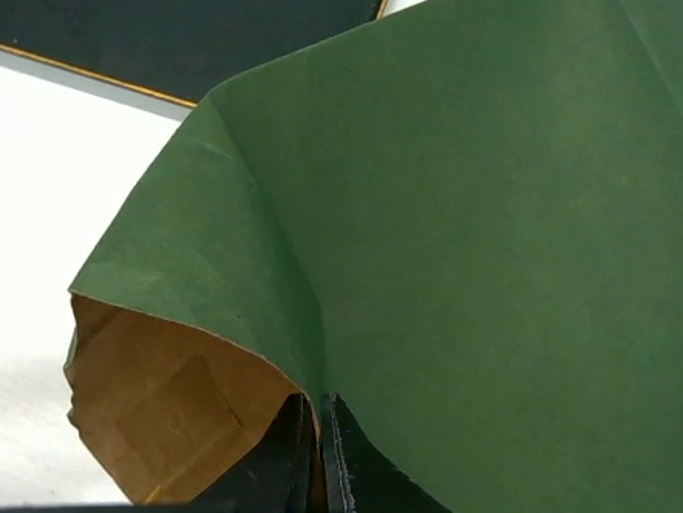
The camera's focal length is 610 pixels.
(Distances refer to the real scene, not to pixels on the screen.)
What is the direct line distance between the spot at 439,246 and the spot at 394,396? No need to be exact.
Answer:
Looks like 4 cm.
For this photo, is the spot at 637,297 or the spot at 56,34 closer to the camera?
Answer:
the spot at 637,297
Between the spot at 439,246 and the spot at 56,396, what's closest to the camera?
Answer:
The nearer one is the spot at 439,246.
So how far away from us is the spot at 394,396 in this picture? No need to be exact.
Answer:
I'd say 15 cm.
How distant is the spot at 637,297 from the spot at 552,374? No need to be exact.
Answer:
About 3 cm apart.
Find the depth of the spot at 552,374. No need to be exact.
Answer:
It's roughly 16 cm from the lens.
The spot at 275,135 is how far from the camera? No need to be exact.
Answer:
Approximately 14 cm.
